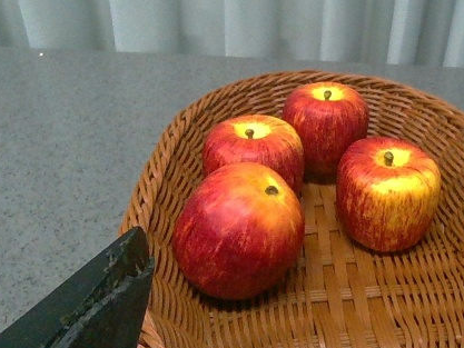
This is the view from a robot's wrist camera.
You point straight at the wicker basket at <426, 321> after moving 0.07 metres to the right and 0.15 metres down.
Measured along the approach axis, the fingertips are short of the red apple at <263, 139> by 0.18 metres.
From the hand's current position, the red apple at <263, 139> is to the left.
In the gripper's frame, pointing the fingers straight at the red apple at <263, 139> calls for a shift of 0.02 metres to the left and 0.08 metres down.
